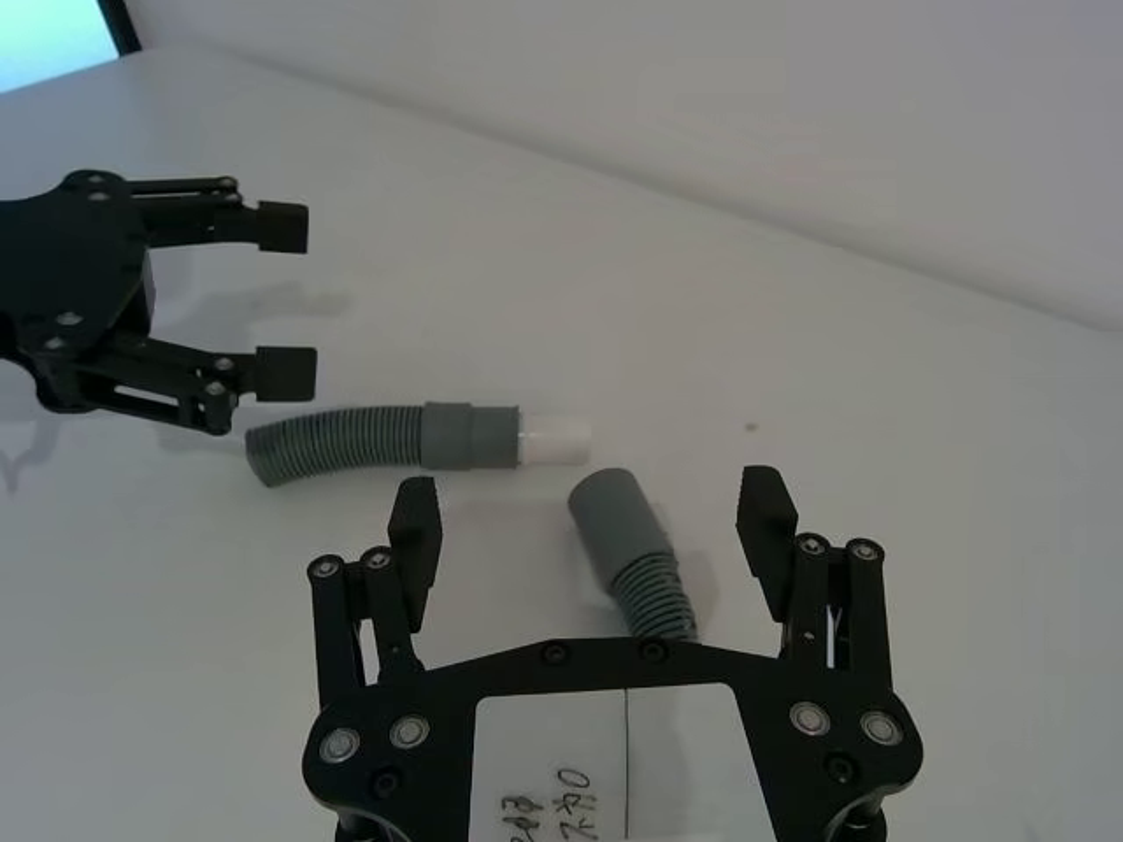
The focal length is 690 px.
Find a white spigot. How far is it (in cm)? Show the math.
Pixel: (548, 439)
Endpoints: (520, 439), (590, 439)
Size in the image = 590 - 520 = 70 px
Physical size ≈ 2.8 cm
Distance = focal length × physical size / size in the image = 690 × 2.8 / 70 = 27.6 cm
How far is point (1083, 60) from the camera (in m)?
0.294
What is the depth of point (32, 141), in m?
0.449
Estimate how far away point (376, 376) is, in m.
0.306
